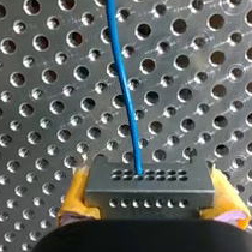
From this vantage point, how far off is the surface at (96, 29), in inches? Approx. 8.1in
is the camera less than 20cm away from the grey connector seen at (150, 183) Yep
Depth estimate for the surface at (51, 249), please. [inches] Approx. 3.1in
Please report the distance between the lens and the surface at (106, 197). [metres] Approx. 0.115m
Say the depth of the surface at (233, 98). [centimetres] Approx. 21.4cm
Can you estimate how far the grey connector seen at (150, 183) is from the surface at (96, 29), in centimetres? Approx. 12.0cm
